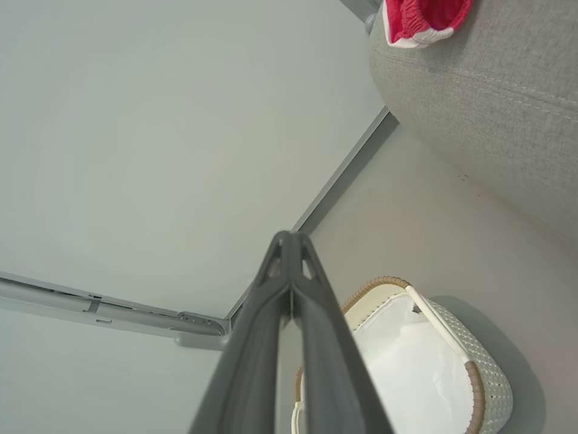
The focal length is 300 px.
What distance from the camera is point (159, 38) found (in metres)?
0.53

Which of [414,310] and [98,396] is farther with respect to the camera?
[98,396]

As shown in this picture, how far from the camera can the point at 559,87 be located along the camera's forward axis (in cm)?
16.4

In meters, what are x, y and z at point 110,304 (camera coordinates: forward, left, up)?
(0.840, 0.520, -0.255)

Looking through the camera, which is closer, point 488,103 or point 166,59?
point 488,103

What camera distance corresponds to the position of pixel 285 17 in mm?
559

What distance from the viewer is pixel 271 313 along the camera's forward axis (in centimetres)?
7.2

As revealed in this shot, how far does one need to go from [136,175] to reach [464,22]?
663mm

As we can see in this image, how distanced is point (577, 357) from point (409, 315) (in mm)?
198

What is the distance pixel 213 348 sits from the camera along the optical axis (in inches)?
34.80

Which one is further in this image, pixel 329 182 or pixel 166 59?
pixel 329 182

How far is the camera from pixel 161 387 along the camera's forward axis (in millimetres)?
721

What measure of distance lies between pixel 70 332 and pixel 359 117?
0.87 meters

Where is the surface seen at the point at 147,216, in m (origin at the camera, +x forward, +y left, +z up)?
(0.734, 0.356, 0.002)

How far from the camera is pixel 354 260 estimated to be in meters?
0.71

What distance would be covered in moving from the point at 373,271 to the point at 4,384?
790mm

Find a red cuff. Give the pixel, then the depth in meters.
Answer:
(425,18), 0.207 meters

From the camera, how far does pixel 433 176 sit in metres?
0.61
